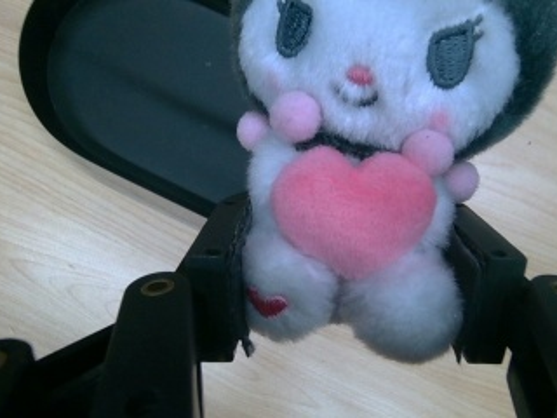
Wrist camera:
- depth of pixel column 174, row 175: 28.9 cm
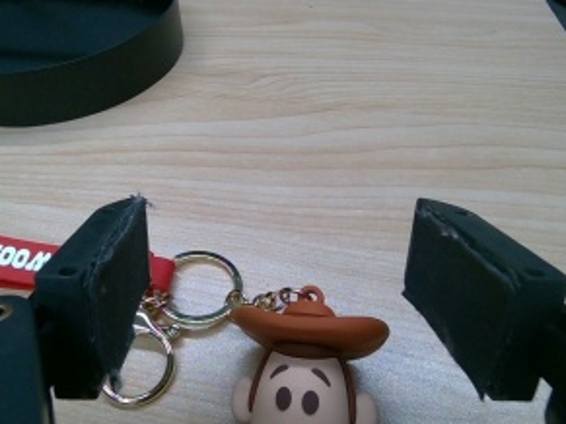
- depth of pixel column 318, row 279: 14.9 cm
